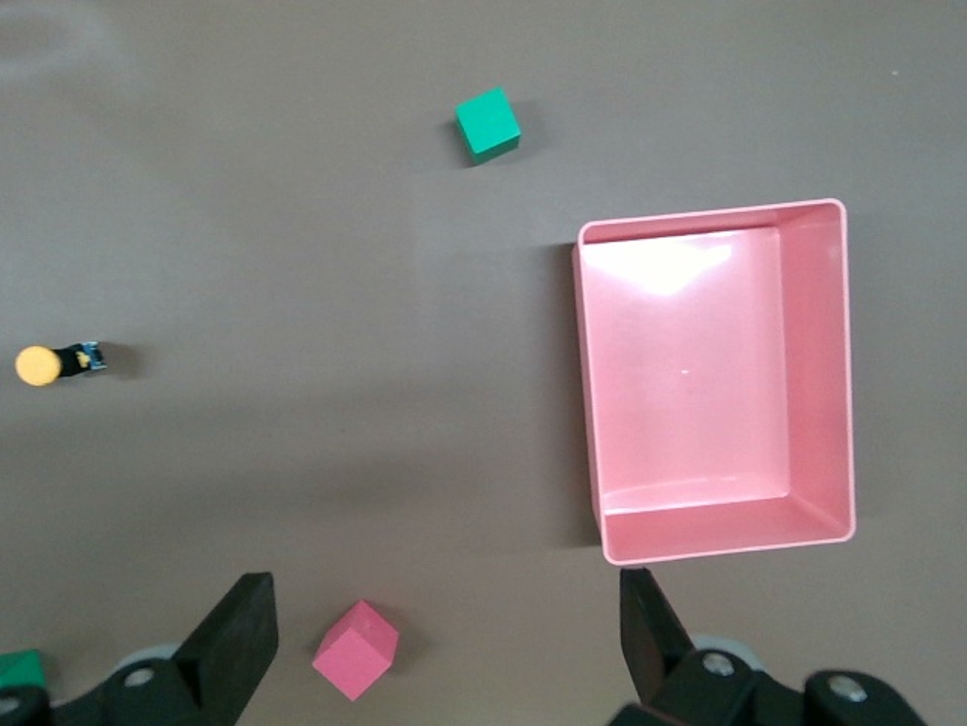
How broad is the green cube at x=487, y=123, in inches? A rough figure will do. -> 2in
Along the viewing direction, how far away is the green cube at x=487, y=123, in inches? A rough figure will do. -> 22in
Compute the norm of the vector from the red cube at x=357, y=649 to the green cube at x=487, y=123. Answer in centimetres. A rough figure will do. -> 53cm
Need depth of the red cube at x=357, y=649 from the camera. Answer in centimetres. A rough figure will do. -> 58cm
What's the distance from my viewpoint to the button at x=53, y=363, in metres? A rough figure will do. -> 0.51m
